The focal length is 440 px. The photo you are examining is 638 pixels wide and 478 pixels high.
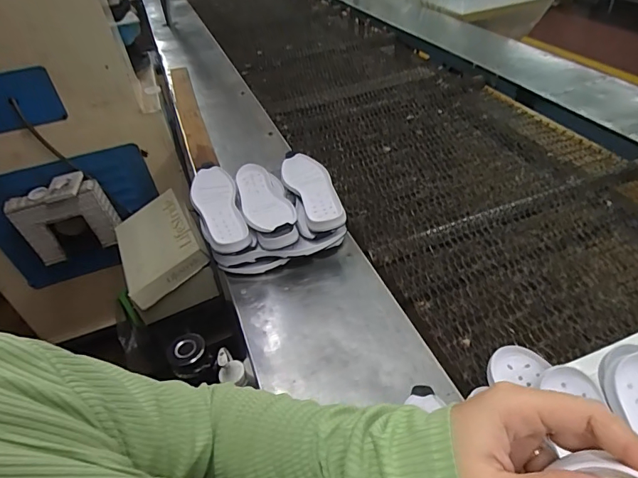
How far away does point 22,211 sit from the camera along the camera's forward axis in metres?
1.184

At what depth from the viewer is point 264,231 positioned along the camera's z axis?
0.797 metres

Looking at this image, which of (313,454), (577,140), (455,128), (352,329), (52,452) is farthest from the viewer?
(455,128)

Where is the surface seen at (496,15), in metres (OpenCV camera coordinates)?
(0.879, -1.103, 2.128)

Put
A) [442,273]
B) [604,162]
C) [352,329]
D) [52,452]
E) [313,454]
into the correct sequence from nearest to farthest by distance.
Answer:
1. [52,452]
2. [313,454]
3. [352,329]
4. [442,273]
5. [604,162]

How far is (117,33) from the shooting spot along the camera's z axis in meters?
1.275

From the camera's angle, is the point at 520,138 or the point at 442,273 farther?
the point at 520,138

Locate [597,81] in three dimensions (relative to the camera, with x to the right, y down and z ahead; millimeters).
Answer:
(864, -490, 1330)

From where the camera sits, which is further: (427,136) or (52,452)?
(427,136)

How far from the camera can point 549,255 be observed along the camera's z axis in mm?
838

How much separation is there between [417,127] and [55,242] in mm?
1106

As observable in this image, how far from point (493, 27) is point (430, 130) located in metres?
1.313

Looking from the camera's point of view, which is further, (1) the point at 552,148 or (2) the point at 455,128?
(2) the point at 455,128

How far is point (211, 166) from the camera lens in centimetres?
97.6

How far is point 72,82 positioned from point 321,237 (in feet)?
2.514

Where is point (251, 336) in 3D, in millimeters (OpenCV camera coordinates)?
(-112, 162, 735)

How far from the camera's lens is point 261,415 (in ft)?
1.076

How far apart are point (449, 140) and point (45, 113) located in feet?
3.514

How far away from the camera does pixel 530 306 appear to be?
769mm

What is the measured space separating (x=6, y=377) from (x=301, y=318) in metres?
0.560

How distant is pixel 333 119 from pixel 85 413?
49.18 inches

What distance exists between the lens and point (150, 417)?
277 millimetres

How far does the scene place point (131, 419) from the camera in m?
0.260
